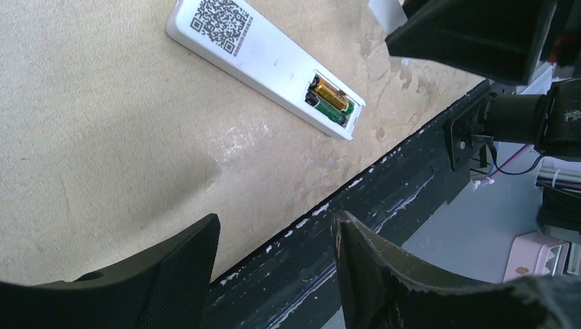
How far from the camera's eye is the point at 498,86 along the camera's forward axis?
0.41 metres

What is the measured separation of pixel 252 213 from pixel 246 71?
0.10 m

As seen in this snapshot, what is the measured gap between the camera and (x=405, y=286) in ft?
0.22

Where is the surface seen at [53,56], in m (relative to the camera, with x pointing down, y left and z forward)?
(-0.050, 0.110, 0.133)

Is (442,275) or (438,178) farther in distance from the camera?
(438,178)

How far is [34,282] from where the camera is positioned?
14.4 cm

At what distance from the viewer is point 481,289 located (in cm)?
4.3

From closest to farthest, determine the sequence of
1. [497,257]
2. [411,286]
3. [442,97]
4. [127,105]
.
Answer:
[411,286], [127,105], [442,97], [497,257]

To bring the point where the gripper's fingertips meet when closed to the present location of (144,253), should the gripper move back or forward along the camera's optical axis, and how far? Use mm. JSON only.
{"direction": "back", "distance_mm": 57}

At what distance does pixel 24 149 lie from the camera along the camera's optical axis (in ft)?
0.43

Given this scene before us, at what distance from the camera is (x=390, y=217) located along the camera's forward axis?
314 millimetres

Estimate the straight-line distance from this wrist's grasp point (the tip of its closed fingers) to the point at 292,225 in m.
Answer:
0.10

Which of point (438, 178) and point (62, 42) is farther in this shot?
point (438, 178)

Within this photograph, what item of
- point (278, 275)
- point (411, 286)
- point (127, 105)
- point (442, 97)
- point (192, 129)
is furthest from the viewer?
point (442, 97)

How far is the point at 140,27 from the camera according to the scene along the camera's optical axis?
15.1 cm

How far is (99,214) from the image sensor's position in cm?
15.5

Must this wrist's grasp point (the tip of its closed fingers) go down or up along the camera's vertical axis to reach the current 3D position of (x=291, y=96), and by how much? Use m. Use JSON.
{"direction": "up", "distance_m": 0.070}

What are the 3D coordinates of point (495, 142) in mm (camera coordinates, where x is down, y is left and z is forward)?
(-38, -311, 454)

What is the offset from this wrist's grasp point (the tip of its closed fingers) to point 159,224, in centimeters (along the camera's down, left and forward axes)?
(1.0, 7.3, 2.8)

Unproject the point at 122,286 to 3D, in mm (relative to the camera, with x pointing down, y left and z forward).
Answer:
(26, 38, 65)

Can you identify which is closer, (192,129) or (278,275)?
(192,129)

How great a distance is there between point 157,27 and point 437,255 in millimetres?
413

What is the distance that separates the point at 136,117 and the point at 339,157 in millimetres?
162

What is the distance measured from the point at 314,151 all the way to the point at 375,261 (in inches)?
6.07

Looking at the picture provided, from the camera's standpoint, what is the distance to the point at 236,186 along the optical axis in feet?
0.66

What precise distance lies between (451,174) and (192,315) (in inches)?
14.49

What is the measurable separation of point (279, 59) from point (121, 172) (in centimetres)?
11.1
